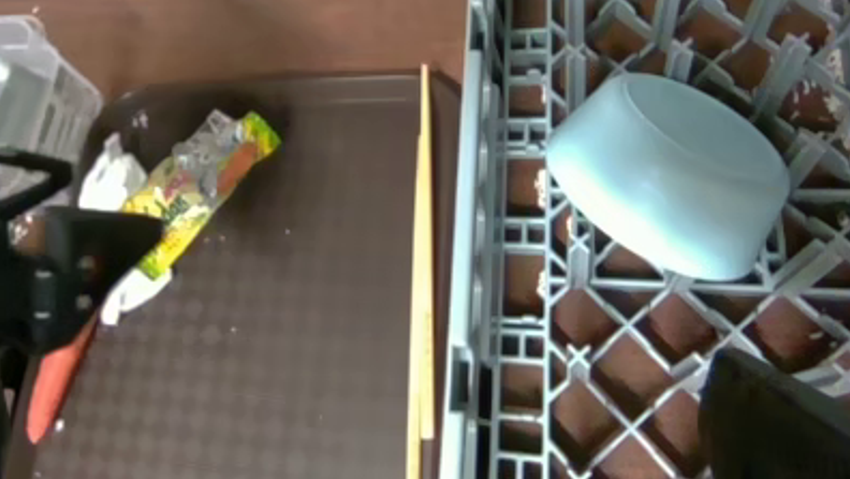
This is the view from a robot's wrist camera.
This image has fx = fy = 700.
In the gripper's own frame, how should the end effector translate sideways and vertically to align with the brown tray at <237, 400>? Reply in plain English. The sideways and vertical offset from the gripper's axis to the brown tray at <237, 400> is 2.9 in to the left and 10.1 in down.
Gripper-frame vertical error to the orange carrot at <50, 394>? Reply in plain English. The gripper should go 10.6 in down.
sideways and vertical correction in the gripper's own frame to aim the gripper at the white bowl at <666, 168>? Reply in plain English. Move 5.5 in to the right and 2.4 in down.
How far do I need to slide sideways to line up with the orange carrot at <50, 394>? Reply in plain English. 8.0 in to the left, more or less.
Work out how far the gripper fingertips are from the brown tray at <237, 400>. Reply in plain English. That's about 14.9 in.
